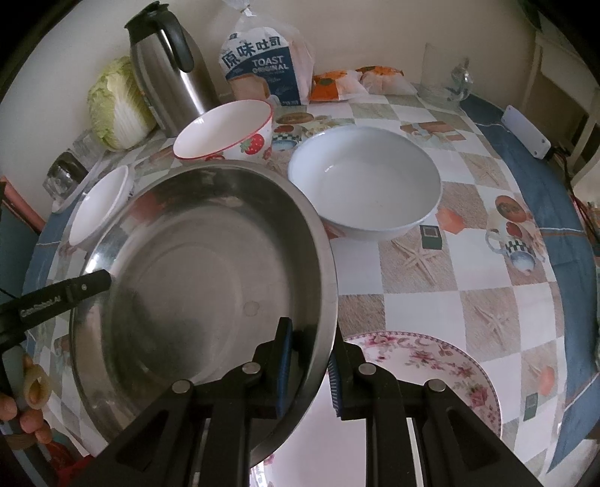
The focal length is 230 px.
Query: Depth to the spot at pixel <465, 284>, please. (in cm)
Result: I'd say 15.7 cm.
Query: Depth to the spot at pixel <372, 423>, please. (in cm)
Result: I'd say 5.3 cm.
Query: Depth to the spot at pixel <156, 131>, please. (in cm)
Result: I'd say 37.1 cm.
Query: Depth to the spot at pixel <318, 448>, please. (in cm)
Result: I'd say 11.8 cm.
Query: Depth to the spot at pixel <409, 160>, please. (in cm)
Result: I'd say 16.3 cm.
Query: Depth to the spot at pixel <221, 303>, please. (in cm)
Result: I'd say 15.0 cm.
